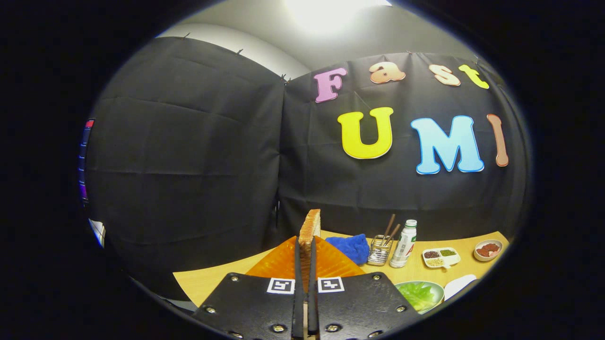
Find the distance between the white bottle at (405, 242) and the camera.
Approx. 36.8cm.
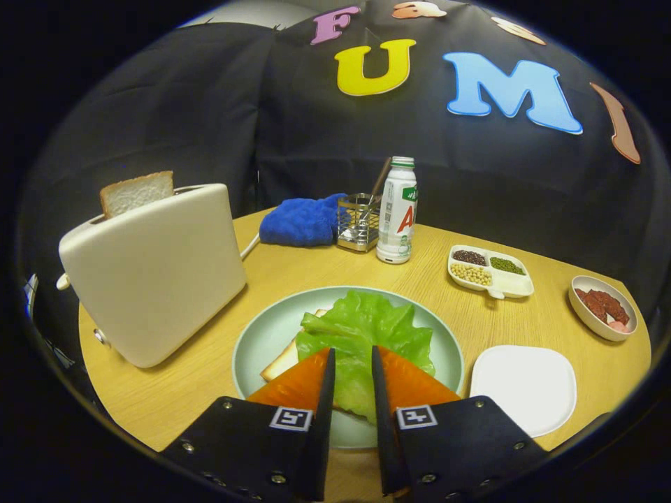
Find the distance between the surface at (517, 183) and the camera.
Approx. 39.8cm.
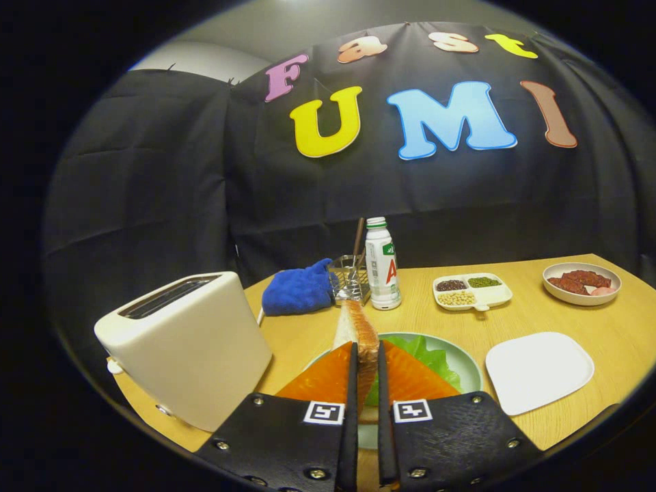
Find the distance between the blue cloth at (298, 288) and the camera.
Approx. 50.4cm.
